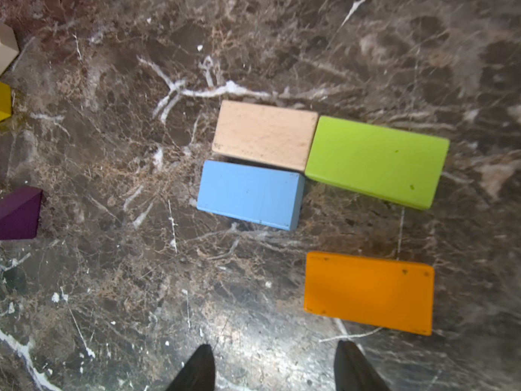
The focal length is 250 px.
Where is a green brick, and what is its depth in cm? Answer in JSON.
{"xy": [377, 161], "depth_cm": 12.0}
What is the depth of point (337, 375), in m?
0.094
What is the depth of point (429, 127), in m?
0.127
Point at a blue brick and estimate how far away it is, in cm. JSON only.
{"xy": [249, 195], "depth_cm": 14.1}
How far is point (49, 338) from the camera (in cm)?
21.5
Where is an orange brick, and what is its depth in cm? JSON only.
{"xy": [370, 293], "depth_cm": 12.0}
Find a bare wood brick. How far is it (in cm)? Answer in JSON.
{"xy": [265, 135], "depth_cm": 14.0}
